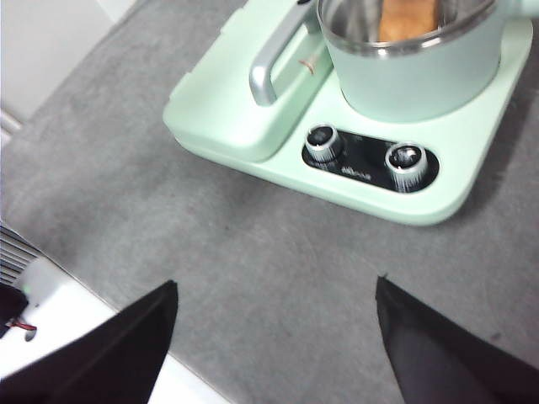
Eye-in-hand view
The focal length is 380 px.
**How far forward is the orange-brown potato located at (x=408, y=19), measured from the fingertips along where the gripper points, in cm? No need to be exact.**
25 cm

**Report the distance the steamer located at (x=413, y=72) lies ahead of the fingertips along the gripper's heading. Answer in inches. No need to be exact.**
9 in

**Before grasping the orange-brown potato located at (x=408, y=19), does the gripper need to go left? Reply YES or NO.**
NO

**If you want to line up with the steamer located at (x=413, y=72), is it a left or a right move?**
right

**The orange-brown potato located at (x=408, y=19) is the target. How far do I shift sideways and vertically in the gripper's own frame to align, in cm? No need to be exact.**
right: 11 cm, up: 10 cm

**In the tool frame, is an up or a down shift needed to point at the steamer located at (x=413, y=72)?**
up

